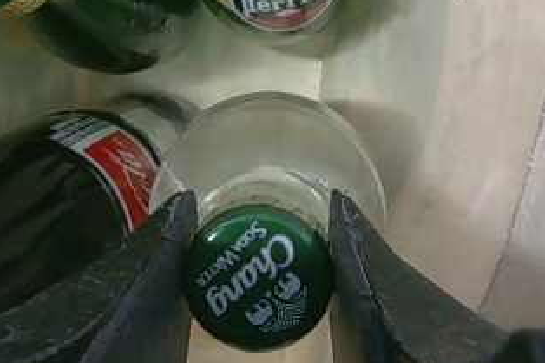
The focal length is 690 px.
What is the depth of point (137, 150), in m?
0.222
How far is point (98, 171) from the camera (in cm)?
19.0
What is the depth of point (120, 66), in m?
0.278
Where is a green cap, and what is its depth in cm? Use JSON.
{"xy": [262, 303], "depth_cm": 8.7}
